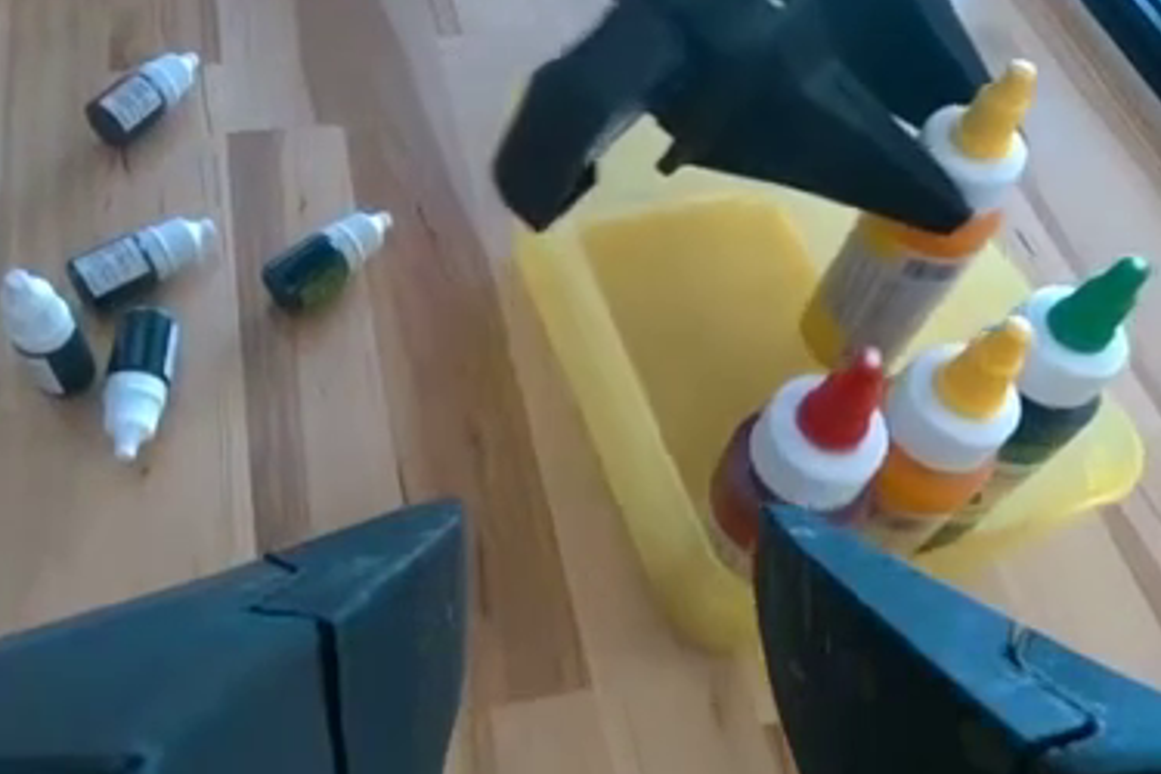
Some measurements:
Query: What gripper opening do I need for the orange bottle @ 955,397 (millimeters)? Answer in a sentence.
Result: A grasp on the orange bottle @ 955,397 requires a jaw opening of about 25mm.
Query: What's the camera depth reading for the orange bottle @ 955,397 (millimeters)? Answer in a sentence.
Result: From the lens, the orange bottle @ 955,397 is about 224mm away.
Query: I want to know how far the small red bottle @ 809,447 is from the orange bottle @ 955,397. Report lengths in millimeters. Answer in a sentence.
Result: Going straight from the small red bottle @ 809,447 to the orange bottle @ 955,397 covers 35mm.
